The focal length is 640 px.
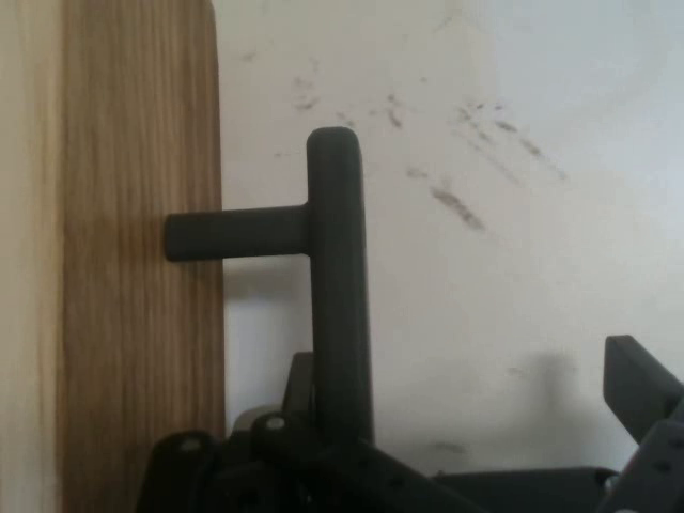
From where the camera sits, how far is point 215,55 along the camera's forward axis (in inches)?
10.00

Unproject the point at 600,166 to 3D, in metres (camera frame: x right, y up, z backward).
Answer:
(0.092, 0.032, -0.233)

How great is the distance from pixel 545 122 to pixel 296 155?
9.3 cm

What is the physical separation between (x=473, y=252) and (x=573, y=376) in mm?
54

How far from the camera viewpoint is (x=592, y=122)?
0.23 meters

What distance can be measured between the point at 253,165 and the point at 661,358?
0.528 ft

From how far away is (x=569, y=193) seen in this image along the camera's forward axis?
0.764ft

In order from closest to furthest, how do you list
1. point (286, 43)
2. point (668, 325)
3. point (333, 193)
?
point (333, 193)
point (668, 325)
point (286, 43)

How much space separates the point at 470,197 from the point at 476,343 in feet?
0.17

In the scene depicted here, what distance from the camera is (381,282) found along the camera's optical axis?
0.777ft

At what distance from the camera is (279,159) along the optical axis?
9.78 inches

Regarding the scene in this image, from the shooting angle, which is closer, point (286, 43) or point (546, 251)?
point (546, 251)

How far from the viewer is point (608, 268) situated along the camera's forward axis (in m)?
0.23

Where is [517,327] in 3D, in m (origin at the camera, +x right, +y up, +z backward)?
(0.062, -0.025, -0.228)

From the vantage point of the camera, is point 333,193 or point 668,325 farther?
point 668,325

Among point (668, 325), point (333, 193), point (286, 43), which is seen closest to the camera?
point (333, 193)

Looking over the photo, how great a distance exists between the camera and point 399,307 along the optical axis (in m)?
0.23

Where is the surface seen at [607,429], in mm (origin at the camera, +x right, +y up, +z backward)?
(89, -59, -220)

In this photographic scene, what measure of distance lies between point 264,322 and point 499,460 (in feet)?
0.31

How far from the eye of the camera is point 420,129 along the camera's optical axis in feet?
0.80

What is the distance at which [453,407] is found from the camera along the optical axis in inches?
8.95

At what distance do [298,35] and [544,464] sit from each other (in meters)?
0.18

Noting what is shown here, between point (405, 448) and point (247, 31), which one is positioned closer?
point (405, 448)
